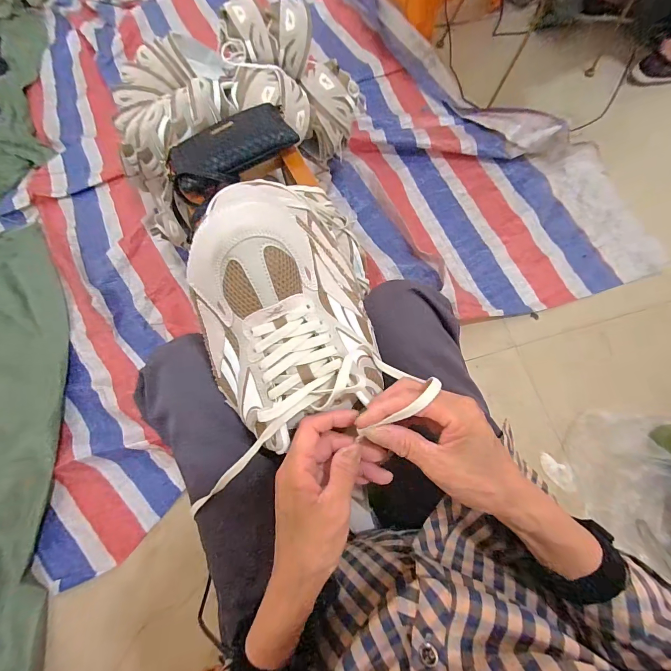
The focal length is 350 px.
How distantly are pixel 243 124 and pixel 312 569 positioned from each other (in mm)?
635

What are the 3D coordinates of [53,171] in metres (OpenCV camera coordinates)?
(-0.832, -0.485, 1.021)

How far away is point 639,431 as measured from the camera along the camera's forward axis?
0.696 meters

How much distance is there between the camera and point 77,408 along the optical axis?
804 millimetres

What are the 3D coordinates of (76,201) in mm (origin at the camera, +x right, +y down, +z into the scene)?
(-752, -390, 1002)

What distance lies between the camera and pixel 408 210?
930mm

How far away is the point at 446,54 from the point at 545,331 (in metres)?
0.940

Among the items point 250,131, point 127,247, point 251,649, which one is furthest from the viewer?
point 127,247

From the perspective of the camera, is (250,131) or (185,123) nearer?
(250,131)

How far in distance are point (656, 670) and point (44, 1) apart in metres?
2.135

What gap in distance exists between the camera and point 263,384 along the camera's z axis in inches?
11.33

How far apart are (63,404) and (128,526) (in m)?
0.323

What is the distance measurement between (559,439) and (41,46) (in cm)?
194.6

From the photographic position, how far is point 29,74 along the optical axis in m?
1.134

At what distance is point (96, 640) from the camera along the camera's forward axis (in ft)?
2.162

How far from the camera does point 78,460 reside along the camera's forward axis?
2.462ft

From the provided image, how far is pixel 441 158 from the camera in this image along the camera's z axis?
0.961 m

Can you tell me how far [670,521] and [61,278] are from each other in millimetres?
1495

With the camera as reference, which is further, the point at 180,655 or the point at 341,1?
the point at 341,1

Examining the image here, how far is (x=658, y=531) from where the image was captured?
671 millimetres

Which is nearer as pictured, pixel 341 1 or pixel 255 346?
pixel 255 346

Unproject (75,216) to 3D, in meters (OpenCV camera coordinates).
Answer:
(-0.735, -0.335, 0.976)

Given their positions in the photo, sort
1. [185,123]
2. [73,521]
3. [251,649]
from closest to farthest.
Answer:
1. [251,649]
2. [185,123]
3. [73,521]
